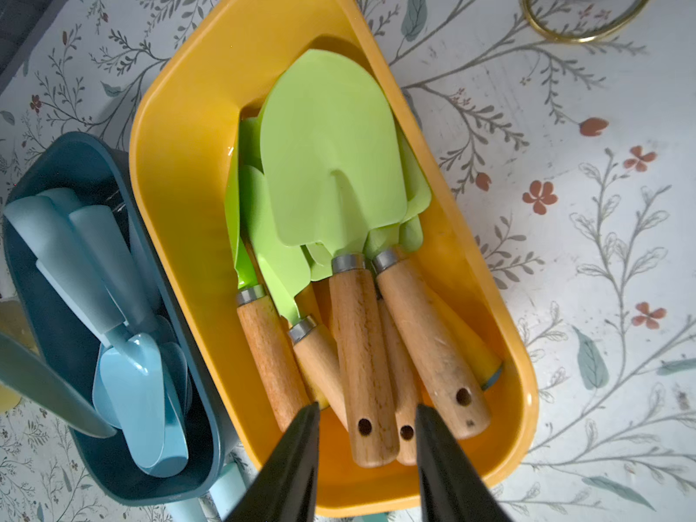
Give me the depth of the green shovels at (331, 154). (Unit: inches)
5.9 inches
For the green shovels at (331, 154), what's the left/right correction for the gripper? (Unit: inches)
left by 0.8 inches
